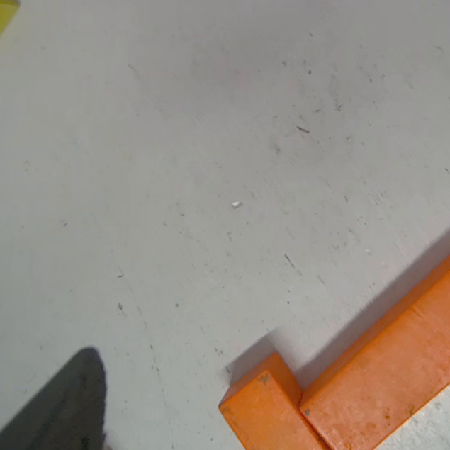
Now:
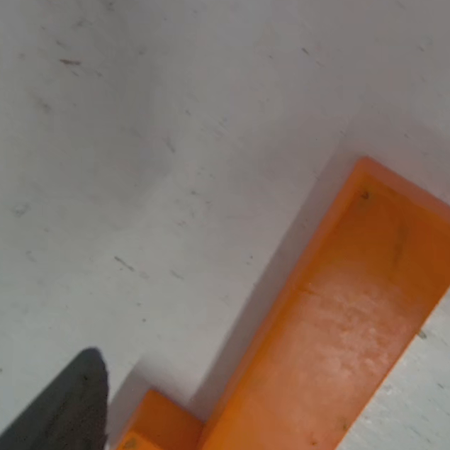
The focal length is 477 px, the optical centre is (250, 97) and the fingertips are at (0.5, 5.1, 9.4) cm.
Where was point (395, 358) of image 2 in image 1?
out of view
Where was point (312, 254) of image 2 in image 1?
[422, 288]
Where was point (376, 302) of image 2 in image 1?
out of view
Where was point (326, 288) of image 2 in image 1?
[426, 314]
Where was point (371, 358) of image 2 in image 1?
[442, 369]
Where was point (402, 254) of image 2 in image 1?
out of view
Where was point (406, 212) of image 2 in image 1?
out of view
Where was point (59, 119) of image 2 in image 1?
[283, 159]
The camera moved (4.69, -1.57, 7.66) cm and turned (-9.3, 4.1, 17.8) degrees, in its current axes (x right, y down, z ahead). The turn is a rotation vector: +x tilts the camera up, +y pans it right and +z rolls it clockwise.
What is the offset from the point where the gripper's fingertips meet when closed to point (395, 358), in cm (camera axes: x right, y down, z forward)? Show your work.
Match in image 1: out of view, so can't triangulate
Depth by eye ≈ 10.5 cm
Right of the camera ≈ 3.2 cm
Down from the camera ≈ 5.3 cm
Offset = (right, down, depth) − fingertips = (3.2, 5.3, 10.5) − (0.5, 5.1, 9.4) = (2.7, 0.2, 1.1) cm
Would closing now pinch that exact spot? maybe
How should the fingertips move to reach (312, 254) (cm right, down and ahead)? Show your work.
Match in image 1: (422, 288)
Lens distortion: small, but non-square pixels can throw off triangulation
Depth by eye ≈ 10.5 cm
Right of the camera ≈ 1.4 cm
Down from the camera ≈ 3.2 cm
Offset = (right, down, depth) − fingertips = (1.4, 3.2, 10.5) − (0.5, 5.1, 9.4) = (0.9, -1.9, 1.1) cm
Would closing now pinch that exact spot? no
